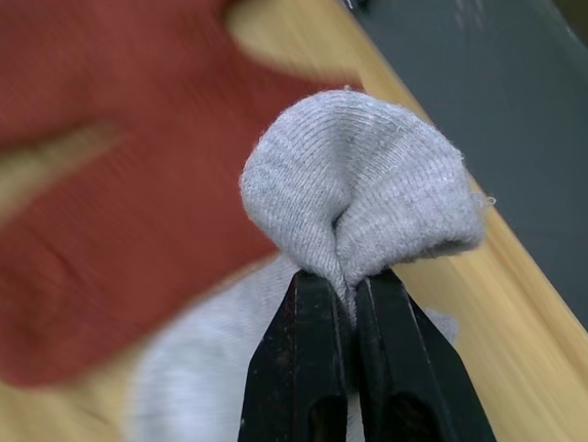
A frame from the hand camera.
Horizontal move in the image needed to bring the light grey sock at (358, 187) to the red sock at (145, 228): left.
toward the light grey sock at (358, 187), the camera-relative depth direction for the red sock at (145, 228): closer
